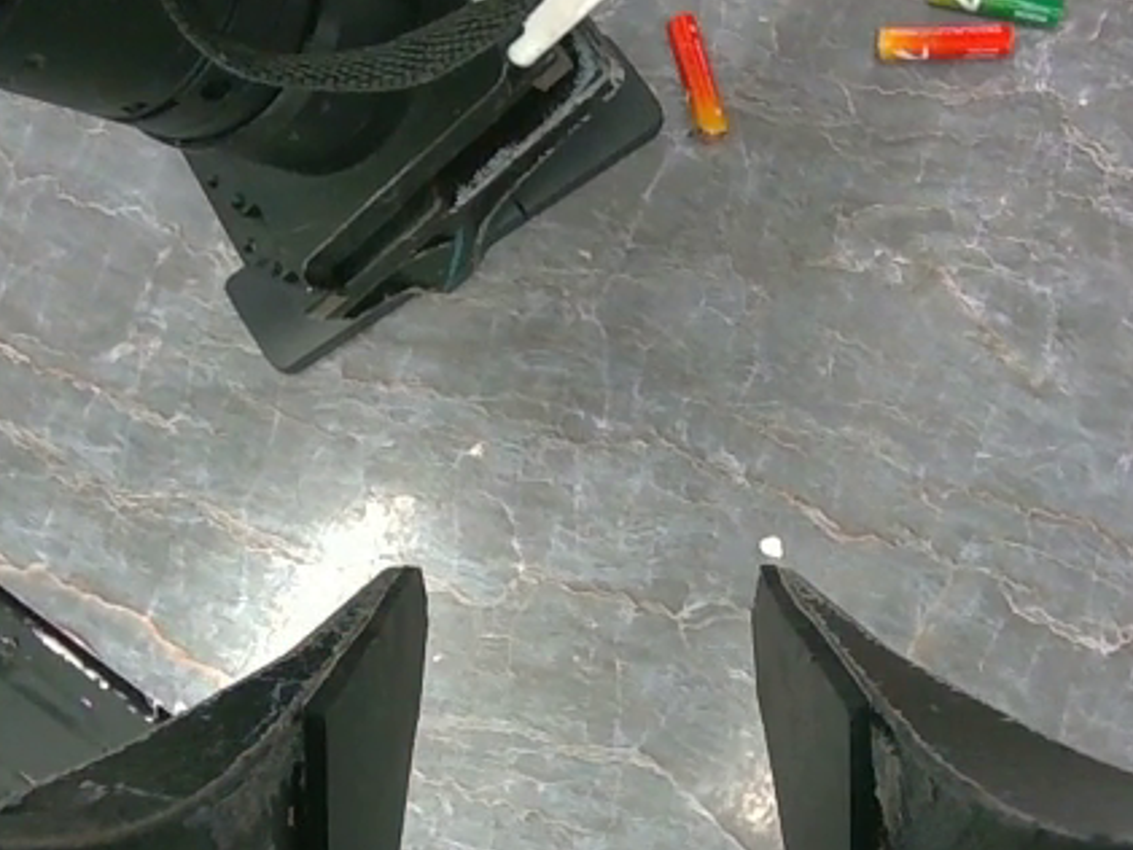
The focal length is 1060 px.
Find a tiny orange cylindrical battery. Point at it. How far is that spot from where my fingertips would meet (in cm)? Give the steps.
Where the fingertips would meet: pixel (584, 593), depth ≈ 14.9 cm
Tiny orange cylindrical battery: pixel (687, 30), depth ≈ 34.4 cm
Forward = object depth − fingertip depth = 34.4 − 14.9 = 19.5 cm
Right of the fingertips ≈ 3.1 cm
Down from the fingertips ≈ -16.1 cm
Total distance = √(forward² + right² + down²) = √(19.5² + 3.1² + (-16.1)²) = 25.5 cm
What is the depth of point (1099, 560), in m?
0.320
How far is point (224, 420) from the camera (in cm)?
34.6
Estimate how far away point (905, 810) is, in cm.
7.8
